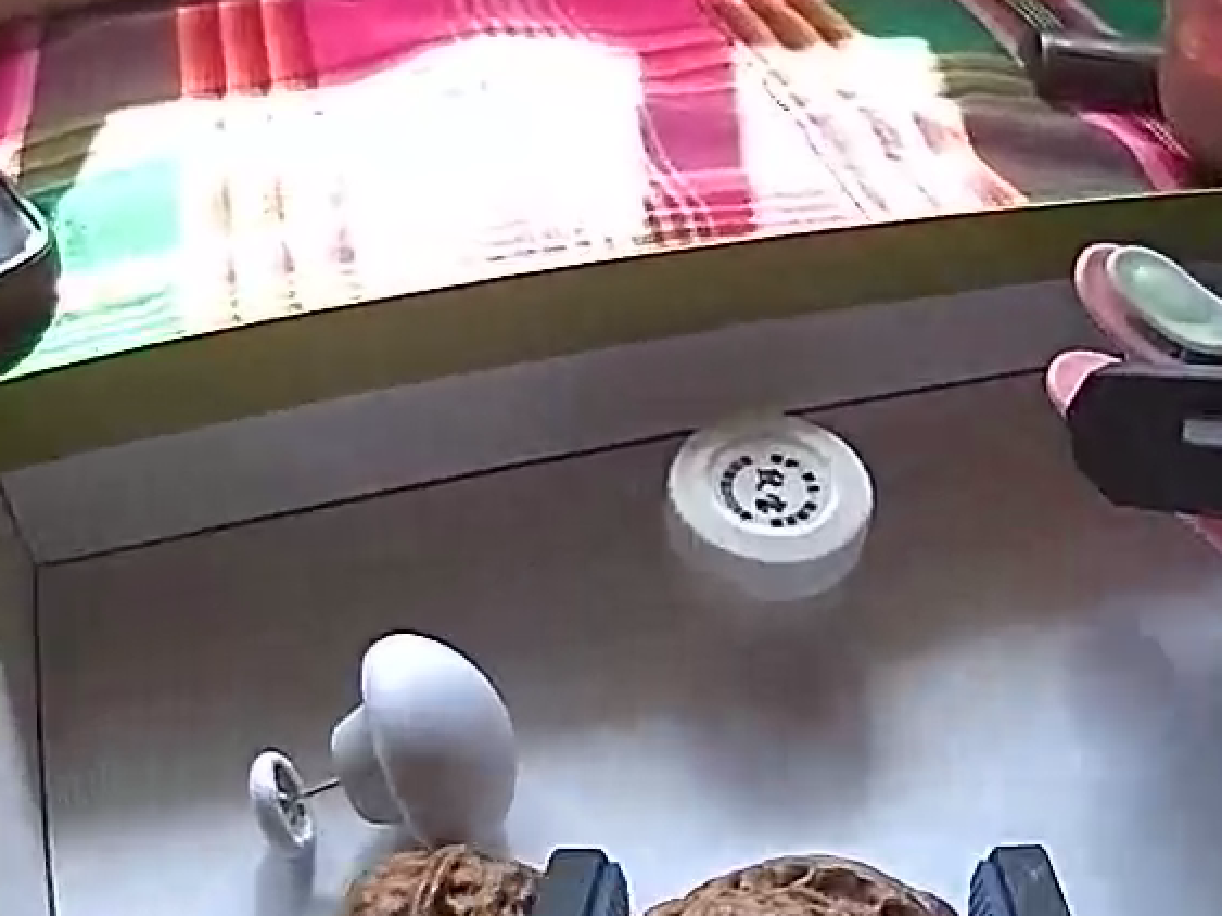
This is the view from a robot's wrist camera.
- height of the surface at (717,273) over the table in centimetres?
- about 3.3 cm
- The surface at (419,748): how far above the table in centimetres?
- about 2.3 cm
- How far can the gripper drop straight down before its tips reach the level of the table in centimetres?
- about 2.4 cm
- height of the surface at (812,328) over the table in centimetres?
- about 2.0 cm
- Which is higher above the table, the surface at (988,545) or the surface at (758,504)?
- the surface at (758,504)
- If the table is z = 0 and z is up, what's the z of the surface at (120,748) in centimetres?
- about 0.0 cm
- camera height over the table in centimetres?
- about 14.4 cm
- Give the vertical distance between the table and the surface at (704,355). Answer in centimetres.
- about 1.9 cm
